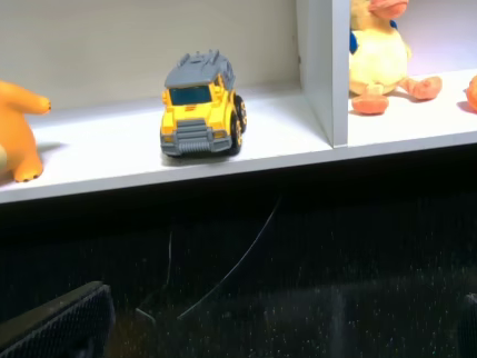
- From the viewpoint of someone facing the lens, which side is the yellow truck @ (202, 127) on when compared to the yellow plush duck @ (380, 53), right or left?
- right
- If the robot collected items in top-down order as shown in the photo, which of the yellow truck @ (202, 127) or the yellow plush duck @ (380, 53) would be collected later?
- the yellow truck
- Trimming the picture from its right side, which would disappear sooner: the yellow truck @ (202, 127) or the yellow plush duck @ (380, 53)?
- the yellow plush duck
